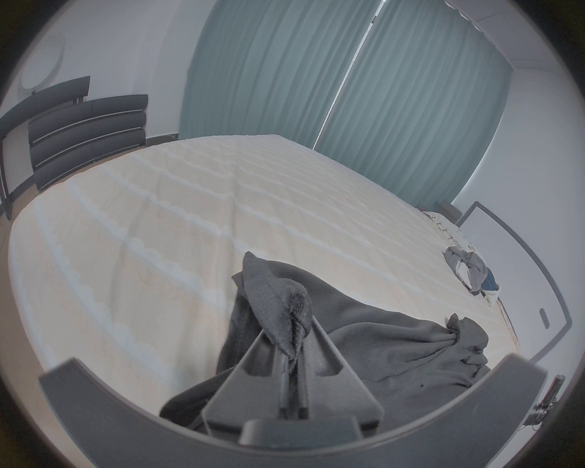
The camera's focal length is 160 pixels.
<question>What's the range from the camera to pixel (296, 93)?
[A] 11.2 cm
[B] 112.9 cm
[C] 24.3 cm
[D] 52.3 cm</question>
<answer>[B] 112.9 cm</answer>
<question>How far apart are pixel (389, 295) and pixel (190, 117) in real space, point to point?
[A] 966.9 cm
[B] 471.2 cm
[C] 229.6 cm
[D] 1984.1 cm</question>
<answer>[C] 229.6 cm</answer>
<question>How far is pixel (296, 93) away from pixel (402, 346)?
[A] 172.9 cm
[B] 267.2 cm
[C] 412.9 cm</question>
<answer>[A] 172.9 cm</answer>
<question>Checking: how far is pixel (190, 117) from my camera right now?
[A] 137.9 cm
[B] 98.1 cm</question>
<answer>[A] 137.9 cm</answer>
